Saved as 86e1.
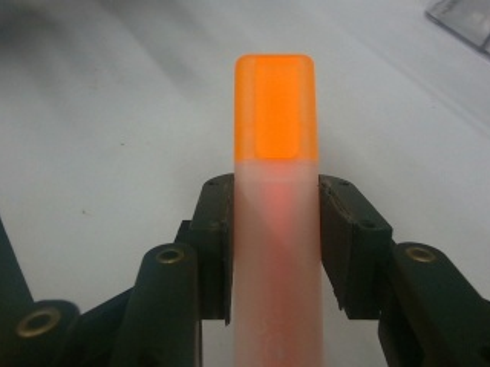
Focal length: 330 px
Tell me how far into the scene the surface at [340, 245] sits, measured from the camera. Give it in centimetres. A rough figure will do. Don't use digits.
eight centimetres
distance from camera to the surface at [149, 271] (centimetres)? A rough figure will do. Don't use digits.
six centimetres
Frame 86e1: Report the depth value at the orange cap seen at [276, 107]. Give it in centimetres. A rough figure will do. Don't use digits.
nine centimetres
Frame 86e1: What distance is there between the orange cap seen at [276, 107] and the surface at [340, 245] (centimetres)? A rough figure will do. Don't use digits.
four centimetres
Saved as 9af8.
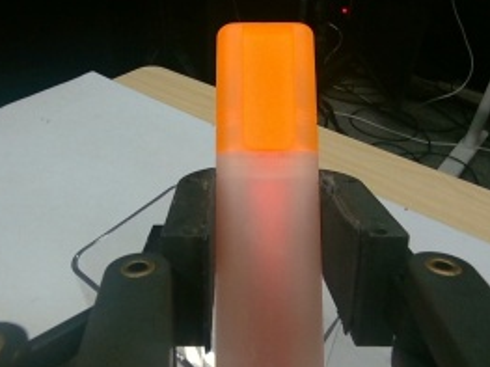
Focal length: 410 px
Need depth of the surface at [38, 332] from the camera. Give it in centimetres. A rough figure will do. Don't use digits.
twenty-three centimetres
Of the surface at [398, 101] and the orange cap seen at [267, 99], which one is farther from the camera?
the surface at [398, 101]
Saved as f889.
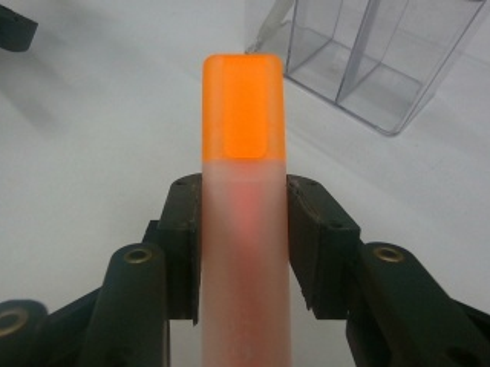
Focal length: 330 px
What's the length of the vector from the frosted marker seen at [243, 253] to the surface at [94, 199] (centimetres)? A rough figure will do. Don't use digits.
thirteen centimetres
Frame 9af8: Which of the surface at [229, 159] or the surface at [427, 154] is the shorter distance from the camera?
the surface at [229, 159]
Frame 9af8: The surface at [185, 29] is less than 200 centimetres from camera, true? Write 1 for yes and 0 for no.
1
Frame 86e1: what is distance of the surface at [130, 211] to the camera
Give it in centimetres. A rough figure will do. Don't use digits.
seventeen centimetres
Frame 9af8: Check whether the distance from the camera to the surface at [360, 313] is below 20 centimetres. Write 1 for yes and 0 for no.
1
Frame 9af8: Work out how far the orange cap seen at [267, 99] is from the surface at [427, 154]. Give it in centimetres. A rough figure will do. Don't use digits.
one hundred fifty-three centimetres
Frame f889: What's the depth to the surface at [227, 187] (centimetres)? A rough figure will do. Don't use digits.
nine centimetres
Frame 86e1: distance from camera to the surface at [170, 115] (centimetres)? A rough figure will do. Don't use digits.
nineteen centimetres
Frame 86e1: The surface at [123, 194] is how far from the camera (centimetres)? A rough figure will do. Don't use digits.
seventeen centimetres
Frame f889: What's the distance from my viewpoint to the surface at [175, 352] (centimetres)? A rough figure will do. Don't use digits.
fourteen centimetres
